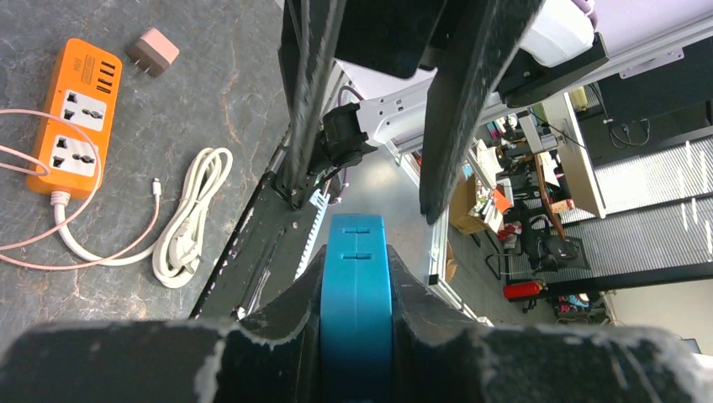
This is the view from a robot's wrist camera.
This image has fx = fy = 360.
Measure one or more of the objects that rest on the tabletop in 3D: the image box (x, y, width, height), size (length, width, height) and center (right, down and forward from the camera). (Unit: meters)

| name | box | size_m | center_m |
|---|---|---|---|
| pink charger | [126, 28, 54, 49] | [0.044, 0.040, 0.028] | [-0.253, -0.183, 0.453] |

